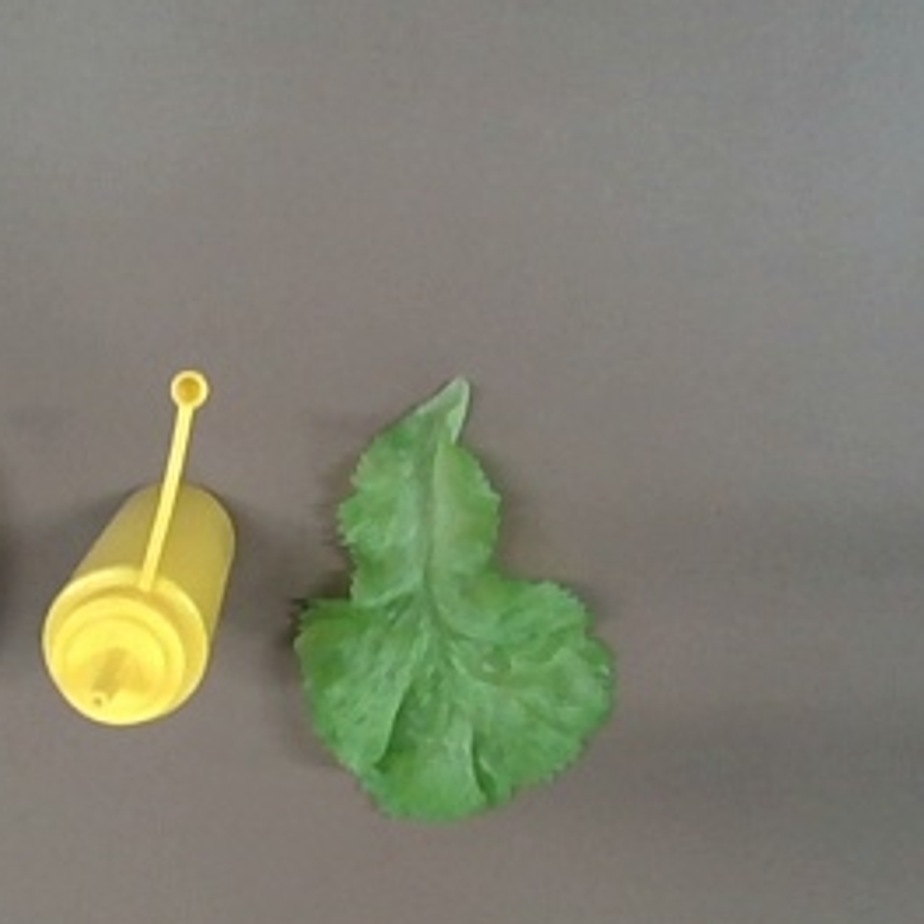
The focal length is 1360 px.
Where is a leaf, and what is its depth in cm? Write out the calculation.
Pixel: (456, 677)
Endpoints: (353, 486), (516, 792)
Apparent span = √((516 − 353)² + (792 − 486)²) = 347 px
Physical span ≈ 14.0 cm
Distance from the camera = focal length × physical span ÷ apparent span = 1360 × 14.0 ÷ 347 = 54.9 cm
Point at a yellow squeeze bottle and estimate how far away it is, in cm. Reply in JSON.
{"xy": [131, 624], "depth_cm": 37.7}
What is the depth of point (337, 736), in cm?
51.7
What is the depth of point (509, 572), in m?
0.525
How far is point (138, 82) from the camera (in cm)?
48.2
